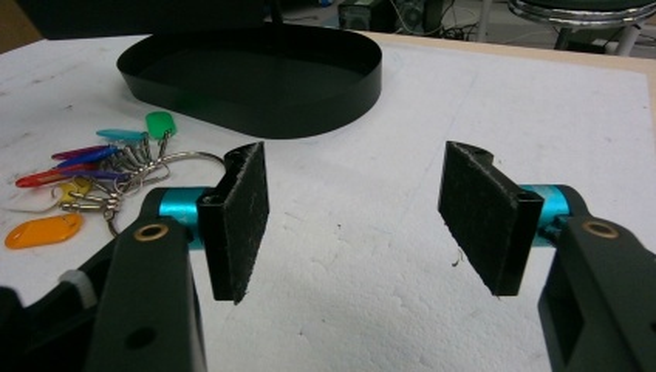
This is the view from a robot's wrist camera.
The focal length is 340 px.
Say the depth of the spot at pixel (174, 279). 60 mm
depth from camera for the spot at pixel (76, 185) 238 mm
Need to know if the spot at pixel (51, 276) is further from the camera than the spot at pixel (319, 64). No
